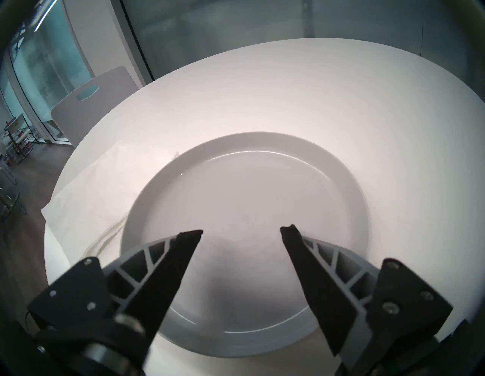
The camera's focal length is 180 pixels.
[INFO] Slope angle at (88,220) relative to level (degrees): 1
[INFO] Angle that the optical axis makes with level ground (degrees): 48
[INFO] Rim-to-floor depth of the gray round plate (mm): 15
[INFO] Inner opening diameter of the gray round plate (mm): 183
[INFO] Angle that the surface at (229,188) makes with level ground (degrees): 1
